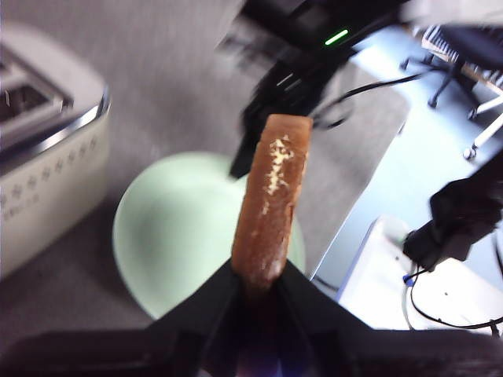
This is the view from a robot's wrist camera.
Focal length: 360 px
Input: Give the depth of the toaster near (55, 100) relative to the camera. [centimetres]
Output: 31.9
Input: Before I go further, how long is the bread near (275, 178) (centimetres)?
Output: 5.9
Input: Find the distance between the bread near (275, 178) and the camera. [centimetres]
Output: 10.6
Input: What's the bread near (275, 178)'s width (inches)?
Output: 0.6
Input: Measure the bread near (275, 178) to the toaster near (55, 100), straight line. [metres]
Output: 0.292
